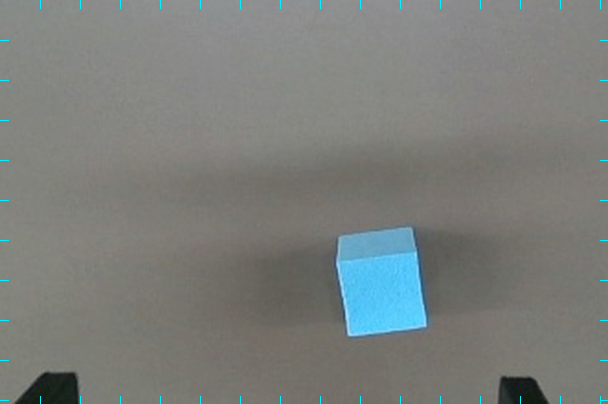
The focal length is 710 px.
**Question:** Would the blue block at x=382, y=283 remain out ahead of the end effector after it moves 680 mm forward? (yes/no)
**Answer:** no

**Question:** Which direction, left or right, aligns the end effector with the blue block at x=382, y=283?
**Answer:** Right, judging by the image.

